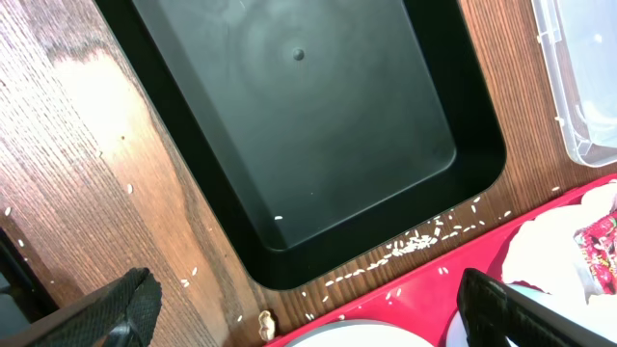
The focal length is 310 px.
[INFO] left-right and up-down from the gripper axis to the black tray at (320, 97): Right: 9 mm / up: 23 mm.
[INFO] the black tray at (320, 97) forward separation from the gripper tips along the tool axis: 152 mm.
[INFO] the red tray at (420, 311) fingertip range: 209 mm.
